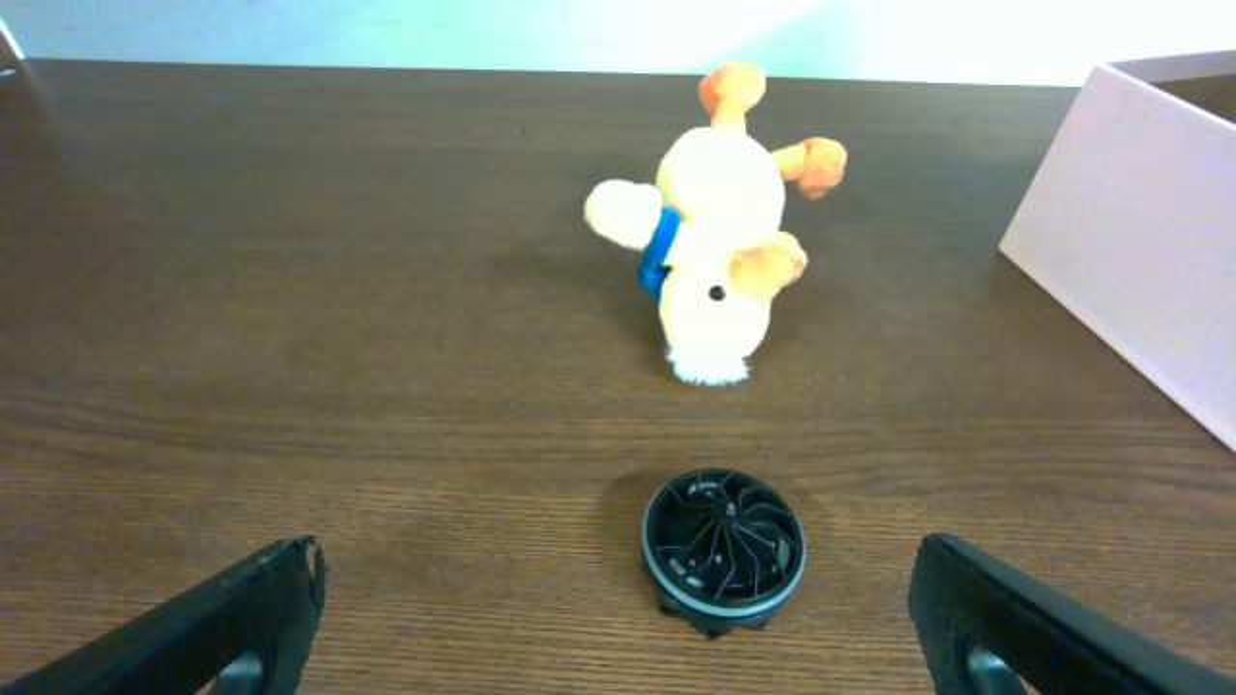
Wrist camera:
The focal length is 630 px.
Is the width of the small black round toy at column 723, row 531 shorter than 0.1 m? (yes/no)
yes
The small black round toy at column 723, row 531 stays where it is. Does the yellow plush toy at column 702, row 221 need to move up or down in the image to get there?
down
